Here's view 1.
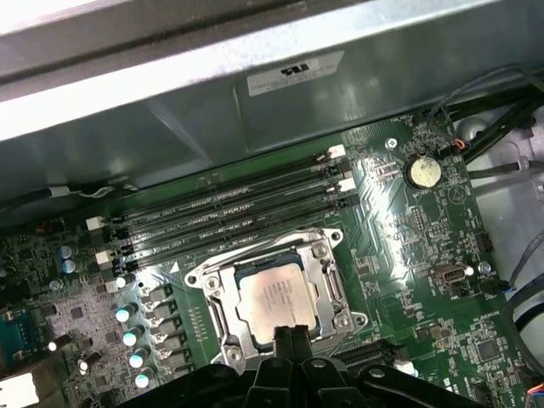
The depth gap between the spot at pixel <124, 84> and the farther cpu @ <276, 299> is 5.6 in.
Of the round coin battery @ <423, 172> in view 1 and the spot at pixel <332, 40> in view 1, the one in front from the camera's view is the spot at pixel <332, 40> in view 1.
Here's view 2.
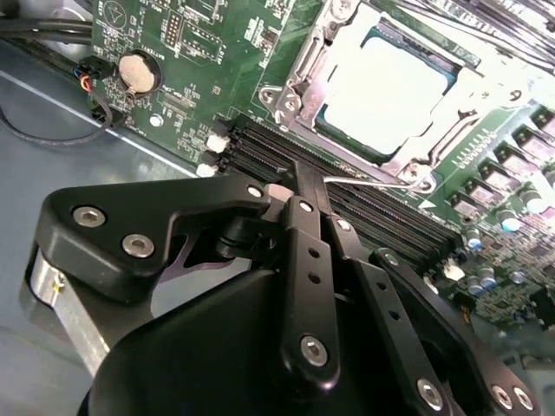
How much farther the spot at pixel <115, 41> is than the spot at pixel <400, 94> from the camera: 1.1 in.
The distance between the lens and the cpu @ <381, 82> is 5.9 in.
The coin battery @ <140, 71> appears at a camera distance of 7.0 in.
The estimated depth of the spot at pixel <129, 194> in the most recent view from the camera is 3.4 in.
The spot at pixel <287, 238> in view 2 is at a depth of 3.9 in.
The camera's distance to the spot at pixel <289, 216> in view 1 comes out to 8.4 in.
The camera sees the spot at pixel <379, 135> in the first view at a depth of 8.6 in.
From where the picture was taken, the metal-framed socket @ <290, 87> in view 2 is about 6.4 in away.
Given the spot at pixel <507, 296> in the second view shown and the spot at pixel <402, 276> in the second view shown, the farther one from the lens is the spot at pixel <507, 296> in the second view shown.
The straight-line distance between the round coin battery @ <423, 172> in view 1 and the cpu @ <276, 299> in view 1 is 4.8 in.
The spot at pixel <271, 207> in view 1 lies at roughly 8.4 in from the camera.
